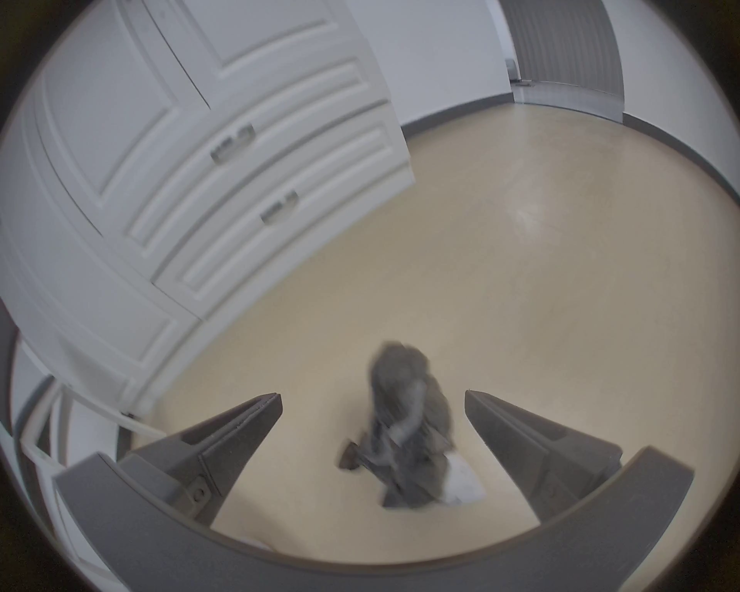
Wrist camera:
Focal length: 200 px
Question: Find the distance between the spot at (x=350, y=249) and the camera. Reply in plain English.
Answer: The spot at (x=350, y=249) sits about 502 mm away.

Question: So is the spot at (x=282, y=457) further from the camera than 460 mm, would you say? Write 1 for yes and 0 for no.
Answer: 0

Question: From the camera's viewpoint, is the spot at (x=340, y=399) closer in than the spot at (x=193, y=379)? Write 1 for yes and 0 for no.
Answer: 1

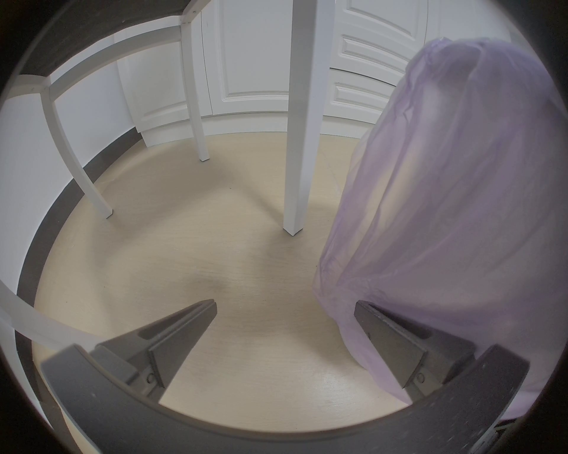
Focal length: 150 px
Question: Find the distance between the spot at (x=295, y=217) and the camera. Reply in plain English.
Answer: The spot at (x=295, y=217) sits about 221 mm away.

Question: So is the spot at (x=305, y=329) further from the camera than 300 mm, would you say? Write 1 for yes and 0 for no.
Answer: 0

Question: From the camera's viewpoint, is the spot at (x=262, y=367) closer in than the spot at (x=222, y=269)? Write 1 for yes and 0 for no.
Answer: 1

